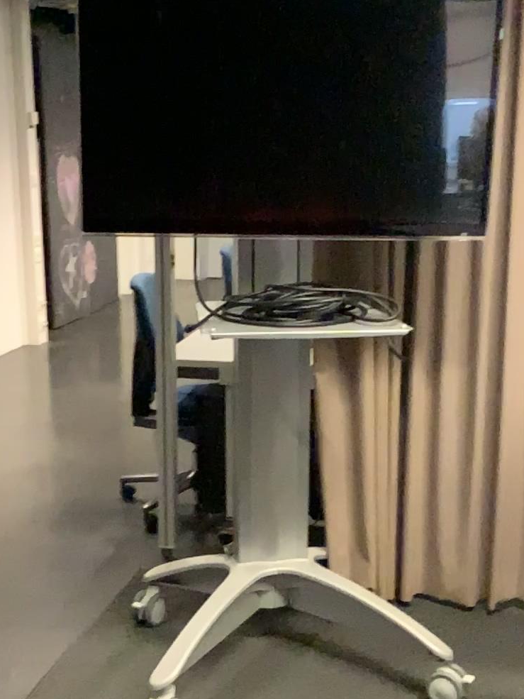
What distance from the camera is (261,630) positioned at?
343 centimetres

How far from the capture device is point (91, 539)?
13.8ft

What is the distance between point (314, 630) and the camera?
335 centimetres

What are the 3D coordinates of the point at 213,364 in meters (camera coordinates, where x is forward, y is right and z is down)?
(3.19, -0.14, 0.04)

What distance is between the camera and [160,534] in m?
3.55

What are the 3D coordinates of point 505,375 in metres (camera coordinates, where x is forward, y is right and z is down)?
(3.39, 0.74, 0.08)

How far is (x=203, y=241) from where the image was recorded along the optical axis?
3.20m

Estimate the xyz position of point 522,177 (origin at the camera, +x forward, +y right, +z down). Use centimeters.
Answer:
(327, 75, -49)

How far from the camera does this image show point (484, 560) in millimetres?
3530

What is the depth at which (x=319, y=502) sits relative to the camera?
3.51 metres

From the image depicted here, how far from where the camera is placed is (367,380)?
11.3ft

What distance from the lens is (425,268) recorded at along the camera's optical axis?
334 cm
